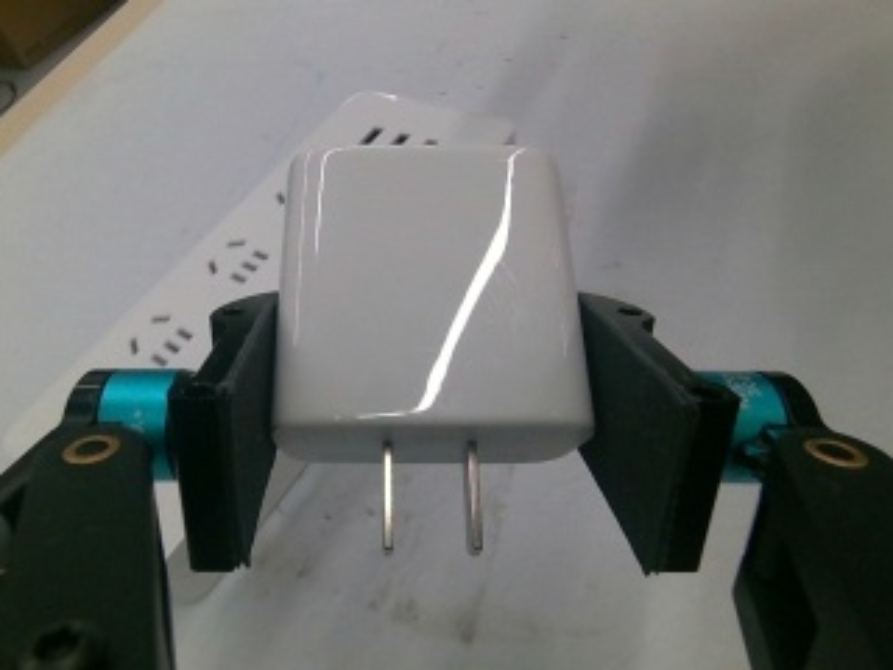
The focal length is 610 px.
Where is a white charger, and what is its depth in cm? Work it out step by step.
Location: (433, 375)
Edge pixels: (277, 348), (581, 348)
Size in pixels = 581 - 277 = 304 px
Real size: about 4.9 cm
Distance from the camera = focal length * real size / size in pixels = 610 * 4.9 / 304 = 9.8 cm
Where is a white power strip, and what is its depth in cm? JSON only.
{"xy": [160, 339], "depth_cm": 21.9}
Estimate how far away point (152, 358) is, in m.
0.213
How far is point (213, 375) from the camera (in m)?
0.080
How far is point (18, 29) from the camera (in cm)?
223.1
